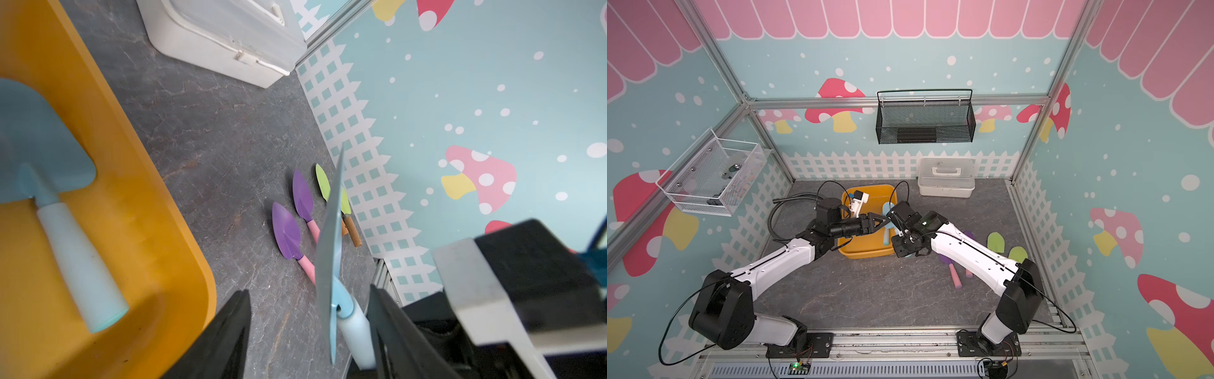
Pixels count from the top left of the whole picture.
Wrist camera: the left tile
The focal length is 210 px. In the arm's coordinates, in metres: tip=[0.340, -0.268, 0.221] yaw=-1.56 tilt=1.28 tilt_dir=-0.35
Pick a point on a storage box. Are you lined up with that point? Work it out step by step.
Storage box: pixel (131, 196)
Going straight down, the gripper lands at: (141, 329)
Error right in the picture ≈ -0.060 m
Error up in the picture ≈ 0.094 m
Picture right, in the arm's axes = (cos(yaw), sin(yaw)) = (cos(-1.56), sin(-1.56)) = (0.011, -1.000)
Picture up, in the arm's axes = (-sin(yaw), cos(yaw)) = (1.000, 0.011)
Move = error right × picture right + error up × picture up = -0.060 × (0.011, -1.000) + 0.094 × (1.000, 0.011) = (0.093, 0.061) m
Target = tip + move = (0.340, -0.268) + (0.093, 0.061) = (0.433, -0.207) m
Distance to move = √(0.093² + 0.061²) = 0.111 m
Lined up (within 0.02 m)? 0.111 ≥ 0.02, so no
